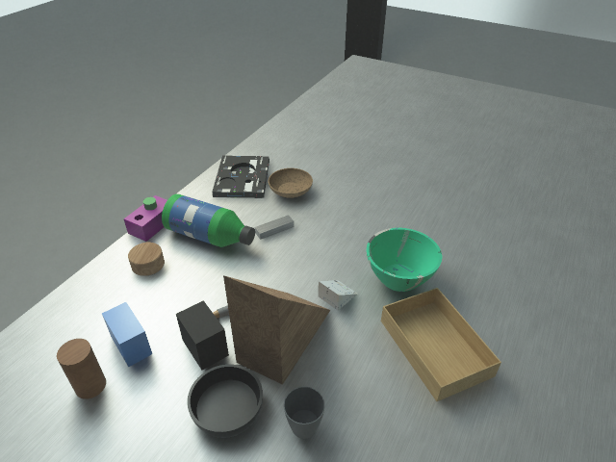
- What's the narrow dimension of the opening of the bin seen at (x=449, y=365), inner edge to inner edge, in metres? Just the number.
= 0.089
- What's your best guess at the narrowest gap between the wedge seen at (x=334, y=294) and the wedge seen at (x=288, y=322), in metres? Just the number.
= 0.006
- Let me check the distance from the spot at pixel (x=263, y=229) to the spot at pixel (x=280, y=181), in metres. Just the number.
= 0.156
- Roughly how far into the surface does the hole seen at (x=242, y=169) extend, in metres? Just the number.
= 0.010
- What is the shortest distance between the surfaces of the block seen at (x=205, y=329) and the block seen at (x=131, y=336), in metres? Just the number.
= 0.043
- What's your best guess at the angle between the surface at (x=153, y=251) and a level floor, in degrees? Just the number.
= 0
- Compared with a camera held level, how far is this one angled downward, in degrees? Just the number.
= 41
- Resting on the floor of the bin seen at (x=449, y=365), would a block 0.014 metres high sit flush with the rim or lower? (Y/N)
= Y
